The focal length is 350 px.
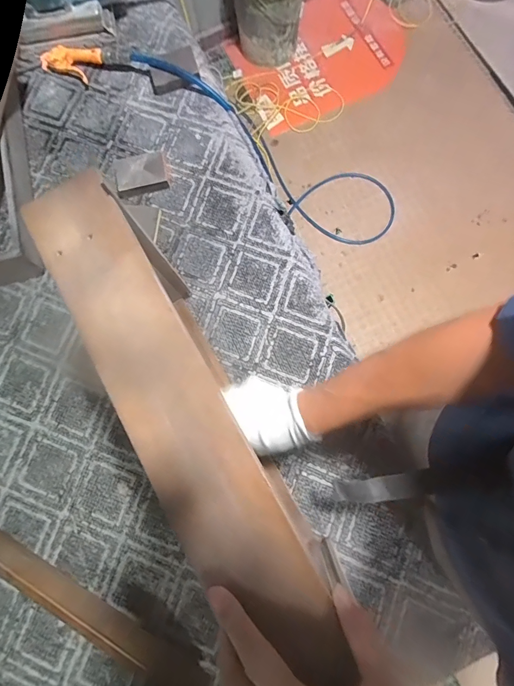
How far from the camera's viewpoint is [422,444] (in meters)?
0.583

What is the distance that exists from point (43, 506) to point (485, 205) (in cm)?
188.1

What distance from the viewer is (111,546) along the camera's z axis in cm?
58.2

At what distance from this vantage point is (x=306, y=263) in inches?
26.97

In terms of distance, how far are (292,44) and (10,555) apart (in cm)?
211.8

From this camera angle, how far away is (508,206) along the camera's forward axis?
1520 mm

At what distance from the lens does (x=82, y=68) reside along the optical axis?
2.497ft

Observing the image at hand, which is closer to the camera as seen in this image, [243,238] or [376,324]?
[243,238]

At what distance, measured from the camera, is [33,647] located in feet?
1.812

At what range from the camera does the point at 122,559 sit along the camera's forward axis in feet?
1.893

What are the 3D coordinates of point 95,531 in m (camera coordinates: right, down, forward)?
(-0.273, 0.318, 0.586)

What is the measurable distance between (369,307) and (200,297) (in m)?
1.000

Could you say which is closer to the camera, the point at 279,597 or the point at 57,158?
the point at 279,597

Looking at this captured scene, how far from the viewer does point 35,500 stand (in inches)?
23.58

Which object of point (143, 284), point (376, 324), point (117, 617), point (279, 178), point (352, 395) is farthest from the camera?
point (279, 178)

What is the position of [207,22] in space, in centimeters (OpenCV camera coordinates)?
(-23.9, -155.8, 168.7)

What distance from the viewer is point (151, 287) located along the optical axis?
0.293 m

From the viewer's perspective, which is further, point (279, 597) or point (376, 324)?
point (376, 324)

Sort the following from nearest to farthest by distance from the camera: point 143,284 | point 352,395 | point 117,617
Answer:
point 143,284 → point 352,395 → point 117,617

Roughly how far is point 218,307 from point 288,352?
158mm

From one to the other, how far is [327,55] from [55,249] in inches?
79.73

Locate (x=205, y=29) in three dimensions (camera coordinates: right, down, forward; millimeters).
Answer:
(-255, -1540, 1702)

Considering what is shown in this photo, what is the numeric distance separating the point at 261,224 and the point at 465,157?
4.606 ft
